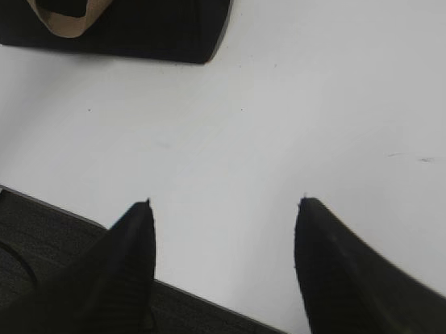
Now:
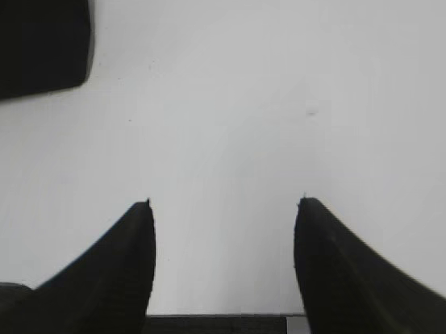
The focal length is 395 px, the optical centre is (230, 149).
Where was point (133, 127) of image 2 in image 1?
[241, 116]
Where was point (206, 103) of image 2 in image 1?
[318, 114]
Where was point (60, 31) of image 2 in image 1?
[203, 8]
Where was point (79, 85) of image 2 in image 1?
[203, 64]
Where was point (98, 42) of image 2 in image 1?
[231, 26]
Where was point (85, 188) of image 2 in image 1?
[181, 160]
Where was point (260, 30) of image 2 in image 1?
[395, 54]
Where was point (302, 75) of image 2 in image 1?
[428, 113]
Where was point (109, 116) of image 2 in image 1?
[221, 99]
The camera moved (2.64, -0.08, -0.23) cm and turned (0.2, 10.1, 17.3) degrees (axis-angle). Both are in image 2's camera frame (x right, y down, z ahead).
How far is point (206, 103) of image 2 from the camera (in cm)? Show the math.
Same point in image 1: (318, 114)
Lens distortion: small
Corrected for the turn = (318, 114) rotated by (-0.2, -10.1, -17.3) degrees = (234, 102)
Disparity in x = 234 - 206 = 28 px
Pixels from centre = 234 - 230 = 4 px
Depth = (focal length * move right - pixels from centre * move ahead) / disparity = (395 * 2.64 - 4 * (-0.23)) / 28 = (1042.8 - (-0.92)) / 28 = 1043.72 / 28 = 37.3 cm
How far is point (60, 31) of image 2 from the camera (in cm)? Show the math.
Same point in image 1: (203, 8)
Lens distortion: small
Corrected for the turn = (203, 8) rotated by (-0.2, -10.1, -17.3) degrees = (90, 30)
Disparity in x = 90 - 60 = 30 px
Pixels from centre = 90 - 230 = -140 px
Depth = (focal length * move right - pixels from centre * move ahead) / disparity = (395 * 2.64 - (-140) * (-0.23)) / 30 = (1042.8 - 32.2) / 30 = 1010.6 / 30 = 33.7 cm
